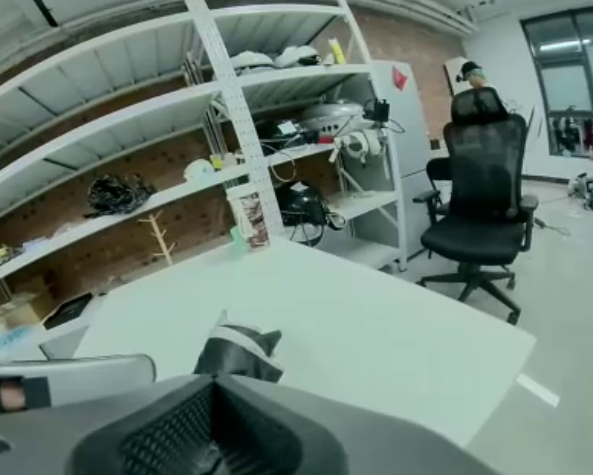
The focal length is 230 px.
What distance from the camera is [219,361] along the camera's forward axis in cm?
18.0

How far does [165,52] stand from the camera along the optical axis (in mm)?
1049

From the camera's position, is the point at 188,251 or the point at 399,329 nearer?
the point at 399,329

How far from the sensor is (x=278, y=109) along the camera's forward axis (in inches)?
69.17

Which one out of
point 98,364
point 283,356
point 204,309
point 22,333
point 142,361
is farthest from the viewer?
point 22,333

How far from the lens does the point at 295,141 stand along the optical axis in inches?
47.32

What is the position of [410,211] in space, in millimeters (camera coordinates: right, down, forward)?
(855, -200, 1767)

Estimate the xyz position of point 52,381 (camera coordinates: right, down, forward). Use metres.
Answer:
(-0.108, 0.067, 0.054)

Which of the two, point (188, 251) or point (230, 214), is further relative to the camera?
point (230, 214)

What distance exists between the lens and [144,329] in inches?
14.22

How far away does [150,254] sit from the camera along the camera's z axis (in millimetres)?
1439

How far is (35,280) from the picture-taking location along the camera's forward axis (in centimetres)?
86.4

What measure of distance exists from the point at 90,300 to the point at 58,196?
819 millimetres

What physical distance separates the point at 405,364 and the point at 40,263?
6.811 feet

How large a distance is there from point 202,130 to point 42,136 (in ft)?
3.887

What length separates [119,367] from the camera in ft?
0.281

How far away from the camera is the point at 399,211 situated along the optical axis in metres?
1.667

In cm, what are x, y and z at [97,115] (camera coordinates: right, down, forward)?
(-127.3, -91.0, 110.6)

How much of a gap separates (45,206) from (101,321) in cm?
143.5

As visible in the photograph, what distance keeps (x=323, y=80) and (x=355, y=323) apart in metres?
1.629

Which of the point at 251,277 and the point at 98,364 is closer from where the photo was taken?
the point at 98,364

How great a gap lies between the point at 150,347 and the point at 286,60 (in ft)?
5.130

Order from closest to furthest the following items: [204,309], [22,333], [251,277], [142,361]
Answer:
[142,361] < [204,309] < [251,277] < [22,333]
